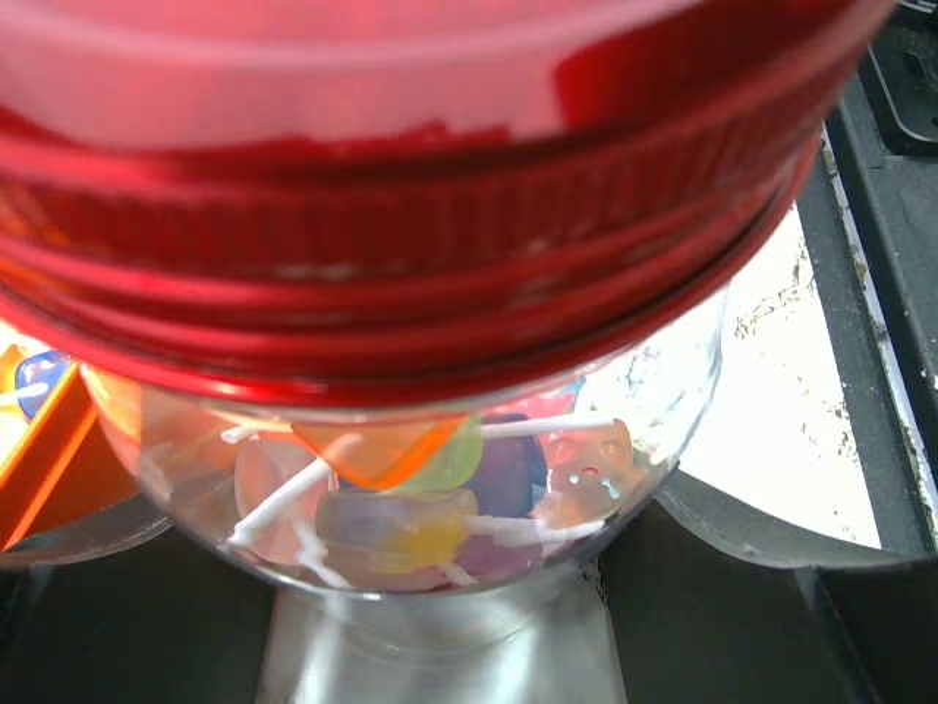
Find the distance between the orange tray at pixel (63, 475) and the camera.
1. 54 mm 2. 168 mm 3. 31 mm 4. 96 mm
4. 96 mm

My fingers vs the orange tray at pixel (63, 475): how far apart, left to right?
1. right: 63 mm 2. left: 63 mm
2. left: 63 mm

